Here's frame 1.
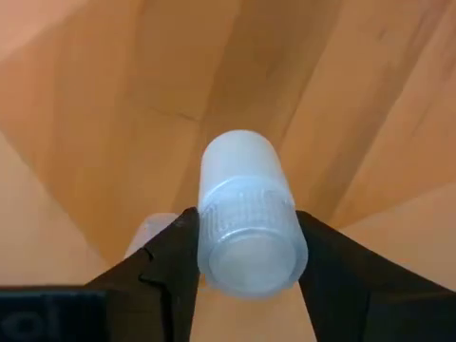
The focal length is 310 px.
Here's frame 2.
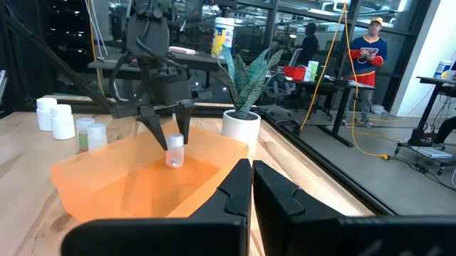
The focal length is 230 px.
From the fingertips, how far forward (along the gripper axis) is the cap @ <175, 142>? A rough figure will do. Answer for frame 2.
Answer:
approx. 296 mm
